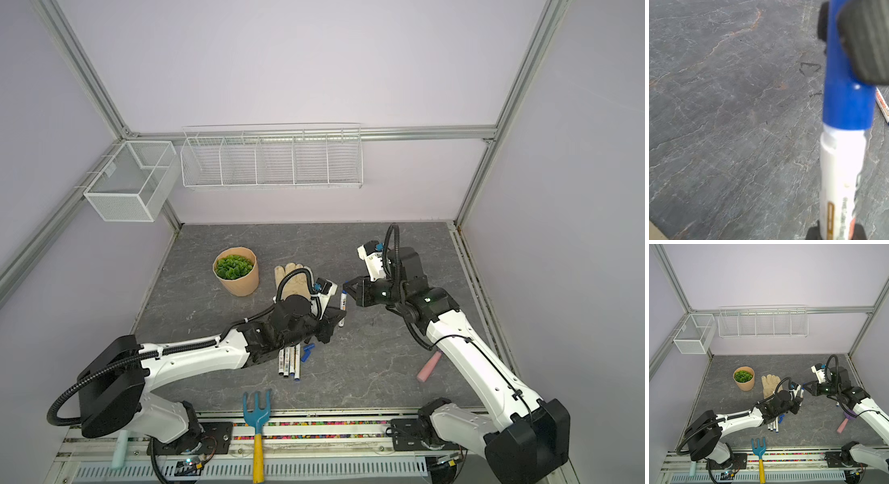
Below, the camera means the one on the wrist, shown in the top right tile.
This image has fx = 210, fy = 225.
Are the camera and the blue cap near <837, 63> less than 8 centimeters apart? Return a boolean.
True
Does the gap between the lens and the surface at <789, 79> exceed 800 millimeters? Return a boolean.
False
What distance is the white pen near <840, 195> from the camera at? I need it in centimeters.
~6.2 centimeters.
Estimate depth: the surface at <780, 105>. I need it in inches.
~13.5 inches.
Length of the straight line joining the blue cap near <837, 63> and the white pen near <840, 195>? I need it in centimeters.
~4.0 centimeters.
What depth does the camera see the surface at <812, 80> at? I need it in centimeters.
~37.8 centimeters.
